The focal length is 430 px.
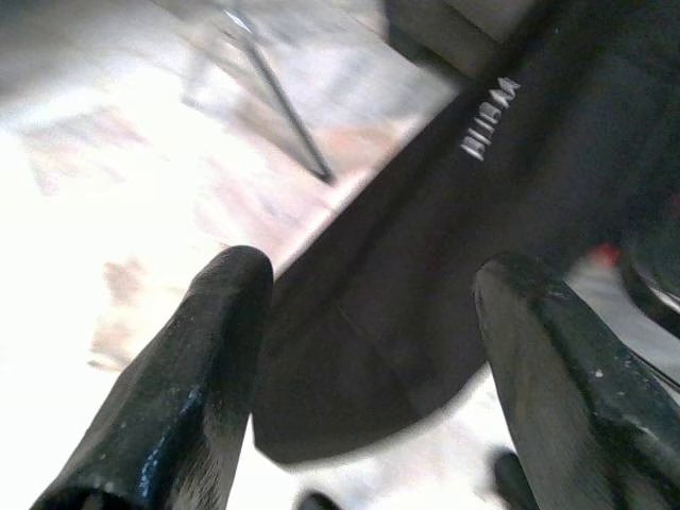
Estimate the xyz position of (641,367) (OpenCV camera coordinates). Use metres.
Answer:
(0.044, 0.016, 0.062)

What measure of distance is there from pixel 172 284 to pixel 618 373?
2.772 feet

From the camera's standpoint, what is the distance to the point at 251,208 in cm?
89.4

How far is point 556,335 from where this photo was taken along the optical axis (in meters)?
0.067

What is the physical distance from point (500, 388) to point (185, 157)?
94.9 cm

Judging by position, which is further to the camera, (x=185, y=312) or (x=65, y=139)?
(x=65, y=139)

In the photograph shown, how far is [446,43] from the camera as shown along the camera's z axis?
3.056 feet

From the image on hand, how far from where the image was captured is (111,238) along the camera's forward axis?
843mm

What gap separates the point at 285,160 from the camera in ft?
3.098

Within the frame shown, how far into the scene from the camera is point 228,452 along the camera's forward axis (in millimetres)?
67

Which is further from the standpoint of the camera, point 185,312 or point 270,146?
point 270,146

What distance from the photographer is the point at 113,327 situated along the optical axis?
2.557 feet

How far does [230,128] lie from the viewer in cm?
96.1

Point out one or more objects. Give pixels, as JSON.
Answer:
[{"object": "black cloth", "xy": [426, 265]}]

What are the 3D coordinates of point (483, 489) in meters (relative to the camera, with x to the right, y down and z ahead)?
(0.246, 0.393, 0.723)

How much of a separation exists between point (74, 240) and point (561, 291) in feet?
3.118

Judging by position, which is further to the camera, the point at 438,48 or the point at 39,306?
the point at 438,48
